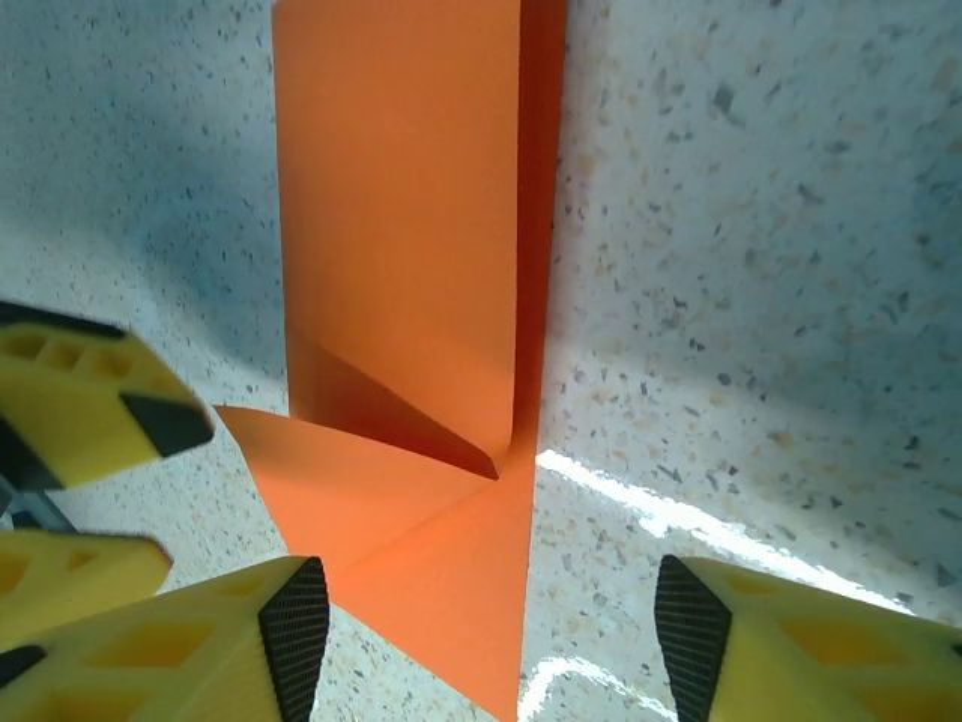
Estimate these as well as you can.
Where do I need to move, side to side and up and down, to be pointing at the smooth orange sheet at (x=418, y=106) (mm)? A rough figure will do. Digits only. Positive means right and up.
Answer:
(-17, 66)
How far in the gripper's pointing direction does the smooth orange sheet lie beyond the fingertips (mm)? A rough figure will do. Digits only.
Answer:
78
